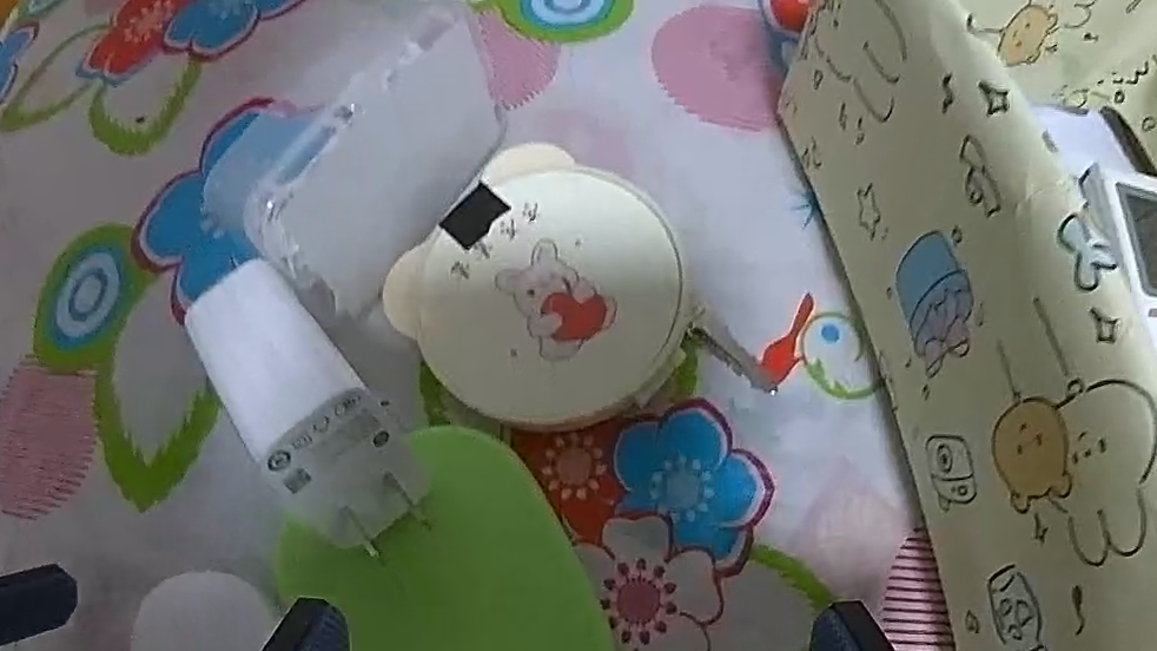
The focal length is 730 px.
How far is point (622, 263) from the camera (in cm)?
18.5
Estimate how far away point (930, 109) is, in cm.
12.2
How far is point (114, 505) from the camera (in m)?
0.185
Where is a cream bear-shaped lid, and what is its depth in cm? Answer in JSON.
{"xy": [560, 323], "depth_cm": 18.3}
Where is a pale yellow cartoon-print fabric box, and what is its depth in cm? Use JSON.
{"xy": [1110, 637], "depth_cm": 9.4}
